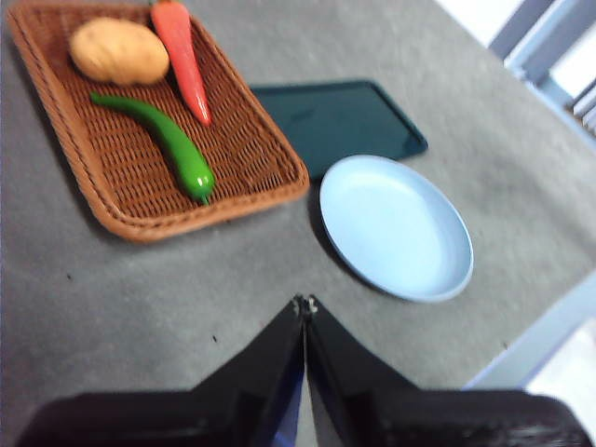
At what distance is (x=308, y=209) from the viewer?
0.473m

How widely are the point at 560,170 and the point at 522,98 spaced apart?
0.701 feet

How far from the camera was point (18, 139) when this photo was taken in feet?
1.240

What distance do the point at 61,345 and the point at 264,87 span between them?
15.57 inches

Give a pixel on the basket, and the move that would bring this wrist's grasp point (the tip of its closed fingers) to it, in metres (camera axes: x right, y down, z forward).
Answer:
(112, 200), offset (-0.140, -0.044, 0.176)

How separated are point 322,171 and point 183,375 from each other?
11.19 inches

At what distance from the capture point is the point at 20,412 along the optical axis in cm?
26.7

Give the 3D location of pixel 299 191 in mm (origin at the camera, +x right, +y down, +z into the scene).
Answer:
(-5, -31, 399)

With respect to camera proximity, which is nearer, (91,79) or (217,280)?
(217,280)

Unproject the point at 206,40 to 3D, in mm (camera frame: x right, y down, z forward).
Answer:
(-111, -207, 477)

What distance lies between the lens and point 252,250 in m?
0.409

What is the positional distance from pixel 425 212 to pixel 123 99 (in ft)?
1.215

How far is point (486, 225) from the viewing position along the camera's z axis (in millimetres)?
590

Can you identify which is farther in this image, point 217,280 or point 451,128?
point 451,128

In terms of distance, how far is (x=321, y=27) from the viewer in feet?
2.427

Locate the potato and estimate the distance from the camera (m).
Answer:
(118,50), 0.412 m

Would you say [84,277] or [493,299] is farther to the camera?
[493,299]

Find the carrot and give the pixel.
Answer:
(182, 58)

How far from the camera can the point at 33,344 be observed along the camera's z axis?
291 millimetres

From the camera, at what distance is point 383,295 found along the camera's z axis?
17.44 inches

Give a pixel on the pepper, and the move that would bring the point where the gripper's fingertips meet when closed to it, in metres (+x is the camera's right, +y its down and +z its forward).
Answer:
(163,142), offset (-0.134, -0.105, 0.270)
